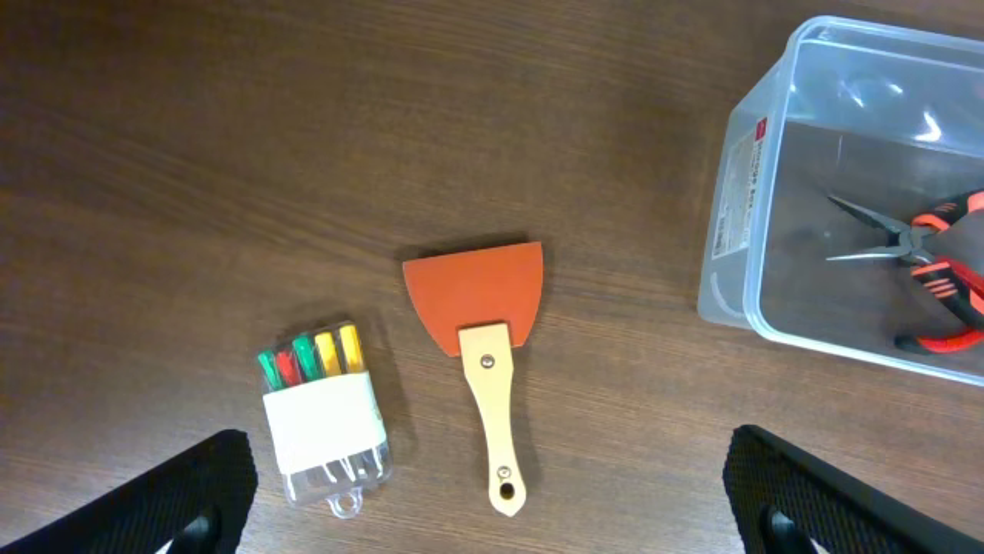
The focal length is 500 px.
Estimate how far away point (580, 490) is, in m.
0.351
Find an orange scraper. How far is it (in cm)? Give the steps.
Position in the image: (477, 287)
Edge pixels: (471, 251), (511, 514)
Size in pixels = √((511 - 471)² + (514 - 251)²) = 266 px
Actual size ≈ 18.1 cm
Distance = focal length × actual size / size in pixels = 500 × 18.1 / 266 = 34.0 cm
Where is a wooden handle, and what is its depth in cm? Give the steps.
Position in the image: (486, 348)
Edge pixels: (482, 326), (511, 516)
Size in pixels = √((511 - 482)² + (516 - 326)²) = 192 px
Actual size ≈ 12.9 cm
Distance = focal length × actual size / size in pixels = 500 × 12.9 / 192 = 33.6 cm
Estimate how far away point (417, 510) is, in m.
0.351
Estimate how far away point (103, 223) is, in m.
0.372
